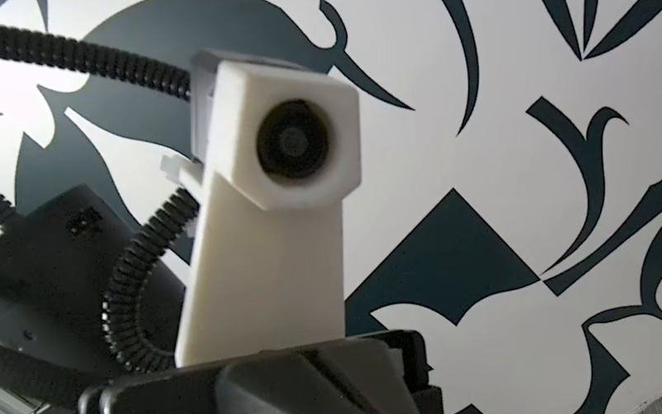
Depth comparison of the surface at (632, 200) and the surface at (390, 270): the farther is the surface at (390, 270).
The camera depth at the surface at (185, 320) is 0.169m.
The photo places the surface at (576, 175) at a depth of 0.525m.
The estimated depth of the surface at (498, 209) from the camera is 0.557m.
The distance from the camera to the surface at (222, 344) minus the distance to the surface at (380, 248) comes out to -0.432m.
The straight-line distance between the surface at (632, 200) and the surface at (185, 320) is 0.487m.
